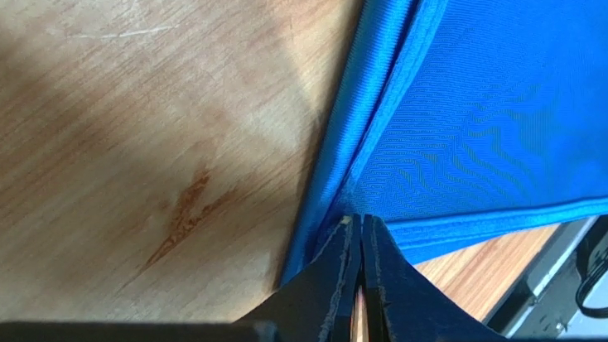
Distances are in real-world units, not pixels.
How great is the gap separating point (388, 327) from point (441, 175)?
4.12 inches

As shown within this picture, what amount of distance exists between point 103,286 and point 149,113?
0.04 m

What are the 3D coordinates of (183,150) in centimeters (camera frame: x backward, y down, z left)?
(-10.8, -0.4, 2.3)

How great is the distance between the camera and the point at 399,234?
0.17m

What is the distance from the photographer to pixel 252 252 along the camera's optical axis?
135 millimetres

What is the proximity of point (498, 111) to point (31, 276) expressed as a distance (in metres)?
0.14

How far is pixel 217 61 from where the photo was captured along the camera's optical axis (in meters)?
0.10

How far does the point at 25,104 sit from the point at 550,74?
169 millimetres

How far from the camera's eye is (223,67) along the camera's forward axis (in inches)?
4.11

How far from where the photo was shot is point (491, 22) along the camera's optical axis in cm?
15.3

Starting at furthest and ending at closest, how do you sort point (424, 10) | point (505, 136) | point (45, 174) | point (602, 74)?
point (602, 74) → point (505, 136) → point (424, 10) → point (45, 174)

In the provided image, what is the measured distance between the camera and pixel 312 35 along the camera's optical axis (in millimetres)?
115

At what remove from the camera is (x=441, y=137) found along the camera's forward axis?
0.16 metres

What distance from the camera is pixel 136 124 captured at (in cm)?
9.9

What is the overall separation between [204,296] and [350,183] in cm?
4.6

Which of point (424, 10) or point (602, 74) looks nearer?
point (424, 10)

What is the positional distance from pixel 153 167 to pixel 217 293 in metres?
0.04

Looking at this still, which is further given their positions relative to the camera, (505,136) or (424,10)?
(505,136)

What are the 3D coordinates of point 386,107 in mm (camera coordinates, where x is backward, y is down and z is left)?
(-136, -16, -21)

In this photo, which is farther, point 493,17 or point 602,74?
point 602,74

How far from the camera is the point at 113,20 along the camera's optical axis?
0.288 feet

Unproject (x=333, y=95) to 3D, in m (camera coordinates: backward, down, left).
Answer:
(-0.127, -0.018, -0.007)

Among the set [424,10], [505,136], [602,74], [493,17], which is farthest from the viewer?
[602,74]
